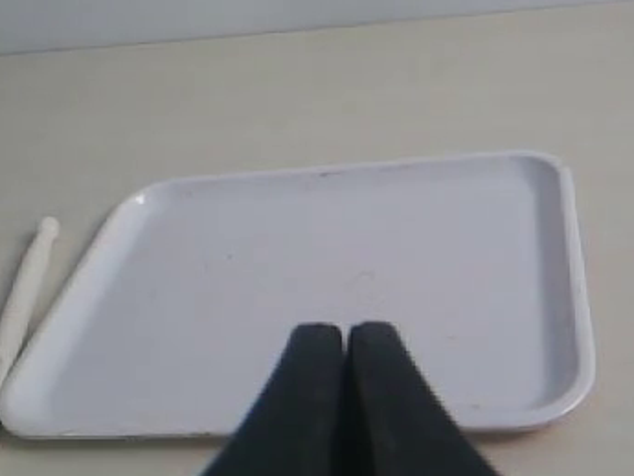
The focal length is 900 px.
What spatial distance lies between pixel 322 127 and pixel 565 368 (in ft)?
0.889

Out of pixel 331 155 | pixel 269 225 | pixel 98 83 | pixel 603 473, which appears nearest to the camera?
pixel 603 473

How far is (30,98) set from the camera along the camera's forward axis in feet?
2.387

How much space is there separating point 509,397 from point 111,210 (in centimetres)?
28.9

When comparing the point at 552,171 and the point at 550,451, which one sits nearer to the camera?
the point at 550,451

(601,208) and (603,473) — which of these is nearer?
(603,473)

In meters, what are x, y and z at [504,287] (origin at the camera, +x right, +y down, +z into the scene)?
(0.087, 0.023, 0.423)

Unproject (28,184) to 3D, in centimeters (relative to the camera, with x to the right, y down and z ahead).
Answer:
(-19.1, -3.6, 60.6)

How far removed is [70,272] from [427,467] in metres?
0.452

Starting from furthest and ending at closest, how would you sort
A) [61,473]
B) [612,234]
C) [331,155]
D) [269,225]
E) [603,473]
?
[331,155]
[269,225]
[612,234]
[61,473]
[603,473]

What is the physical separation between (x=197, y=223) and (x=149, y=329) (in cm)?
8.8

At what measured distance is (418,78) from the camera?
0.624 meters

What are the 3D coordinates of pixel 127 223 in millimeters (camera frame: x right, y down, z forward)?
(-110, -9, 534)

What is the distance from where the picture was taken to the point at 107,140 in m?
0.638

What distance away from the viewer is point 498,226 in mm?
461

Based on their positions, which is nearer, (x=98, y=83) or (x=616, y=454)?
(x=616, y=454)

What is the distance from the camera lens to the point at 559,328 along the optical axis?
0.392m

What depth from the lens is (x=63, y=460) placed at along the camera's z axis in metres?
0.396

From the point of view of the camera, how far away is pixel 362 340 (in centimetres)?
11.1

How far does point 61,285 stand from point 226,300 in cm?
10.5

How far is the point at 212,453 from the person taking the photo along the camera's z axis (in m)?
0.383

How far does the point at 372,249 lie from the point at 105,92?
0.333m

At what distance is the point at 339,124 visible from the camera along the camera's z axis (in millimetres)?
591
